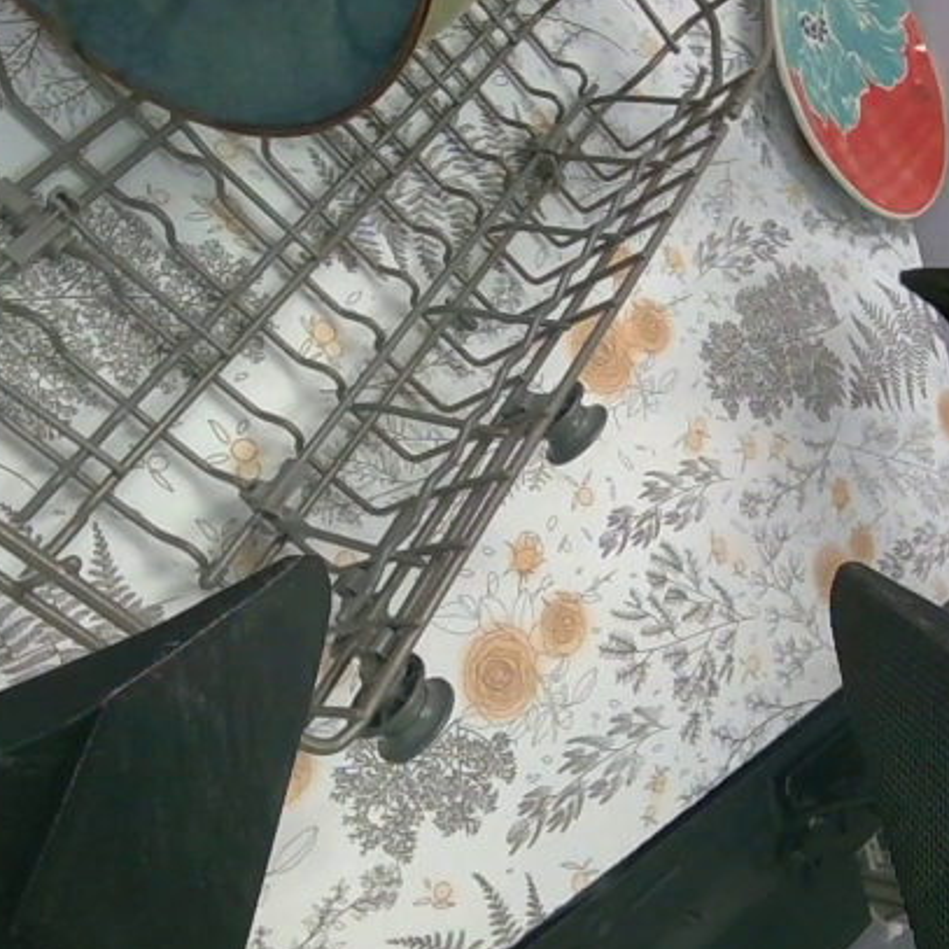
Input: Determine whether the dark teal plate at pixel (250, 15) is within 10 centimetres of the end-effector fingertips. Answer yes or no.
Output: no
Input: Is the rack at pixel (362, 290) to the gripper's left or to its right?
Output: left
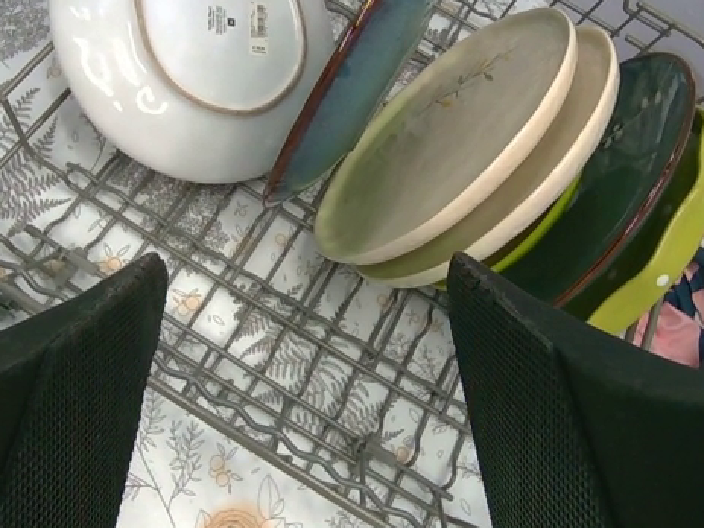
Input: Determine whether the dark teal plate at pixel (386, 31) is within 30 centimetres of the end-effector fingertips. Answer yes or no.
Output: yes
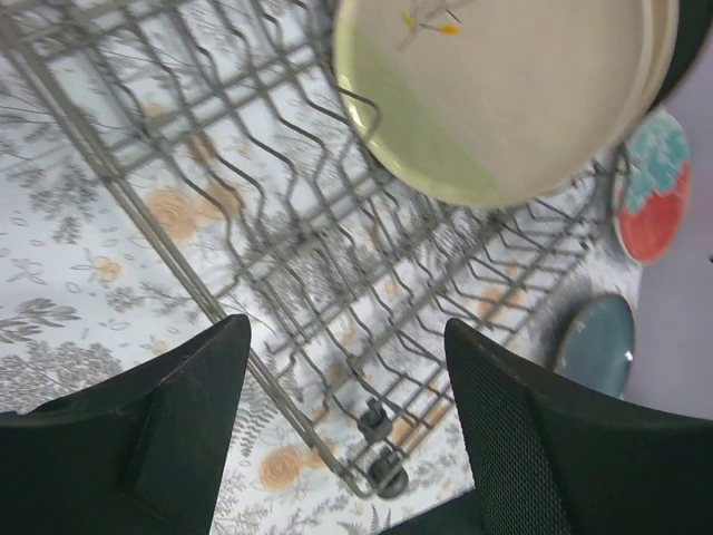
Input: Determine whether the rack at pixel (214, 95) is within 56 centimetres of the end-effector fingertips. Answer yes or no.
Output: yes
